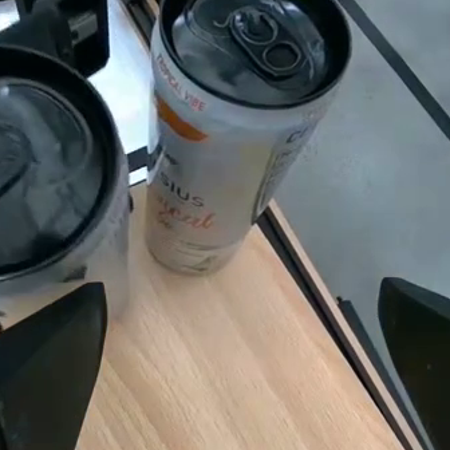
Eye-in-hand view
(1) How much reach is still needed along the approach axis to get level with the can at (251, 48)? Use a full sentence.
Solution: The can at (251, 48) lies ahead of the gripper tips, along the gripper axis, by 4.3 centimeters.
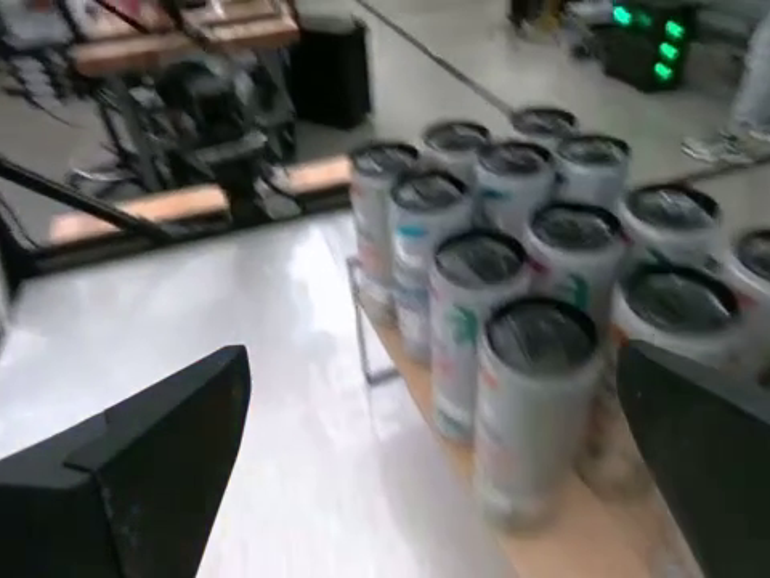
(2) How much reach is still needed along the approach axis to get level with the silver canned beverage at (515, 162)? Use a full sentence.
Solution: The silver canned beverage at (515, 162) lies ahead of the gripper tips, along the gripper axis, by 29.2 centimeters.
